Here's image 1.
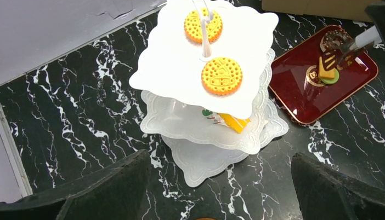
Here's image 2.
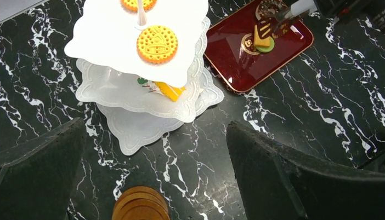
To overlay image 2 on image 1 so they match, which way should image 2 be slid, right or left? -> right
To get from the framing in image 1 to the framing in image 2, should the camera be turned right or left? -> right
